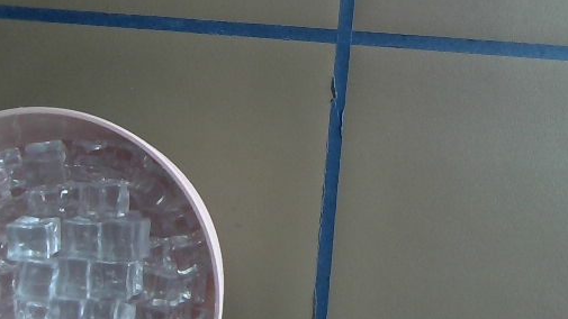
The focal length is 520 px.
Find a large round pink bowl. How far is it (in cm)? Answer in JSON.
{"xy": [10, 128], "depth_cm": 30.1}
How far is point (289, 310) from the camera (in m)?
0.367
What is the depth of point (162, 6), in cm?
37.9
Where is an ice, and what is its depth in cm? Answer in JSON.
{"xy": [33, 236], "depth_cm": 31.4}
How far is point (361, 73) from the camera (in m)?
0.371
